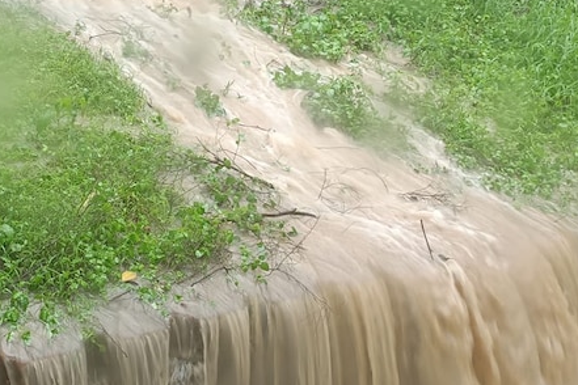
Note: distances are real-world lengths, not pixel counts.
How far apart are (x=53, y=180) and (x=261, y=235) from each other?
4.13ft

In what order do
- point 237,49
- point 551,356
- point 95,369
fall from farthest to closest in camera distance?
point 237,49
point 551,356
point 95,369

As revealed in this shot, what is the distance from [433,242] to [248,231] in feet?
4.30

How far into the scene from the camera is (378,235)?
616 cm

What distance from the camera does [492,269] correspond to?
6.31 m

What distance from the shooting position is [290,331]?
518cm

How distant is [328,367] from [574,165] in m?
3.49

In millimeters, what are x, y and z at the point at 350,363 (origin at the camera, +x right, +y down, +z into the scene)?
(346, 967, 5474)

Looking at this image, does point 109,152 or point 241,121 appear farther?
point 241,121

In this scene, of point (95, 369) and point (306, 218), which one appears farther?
point (306, 218)

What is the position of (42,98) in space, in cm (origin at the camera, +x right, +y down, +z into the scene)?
(-161, -62, 621)

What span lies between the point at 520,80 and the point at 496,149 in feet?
4.25

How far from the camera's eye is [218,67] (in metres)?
7.78

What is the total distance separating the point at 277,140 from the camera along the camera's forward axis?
23.1 ft

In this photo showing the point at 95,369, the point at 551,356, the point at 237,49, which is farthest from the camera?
the point at 237,49

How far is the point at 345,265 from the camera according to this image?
5688 mm

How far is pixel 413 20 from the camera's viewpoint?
942cm

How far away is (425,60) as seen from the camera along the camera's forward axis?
879 centimetres

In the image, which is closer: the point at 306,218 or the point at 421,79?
the point at 306,218

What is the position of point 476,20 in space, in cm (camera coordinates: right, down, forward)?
(184, -171, 983)

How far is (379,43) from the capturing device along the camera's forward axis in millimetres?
8951

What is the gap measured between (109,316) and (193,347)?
48 centimetres

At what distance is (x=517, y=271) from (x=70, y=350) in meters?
3.25
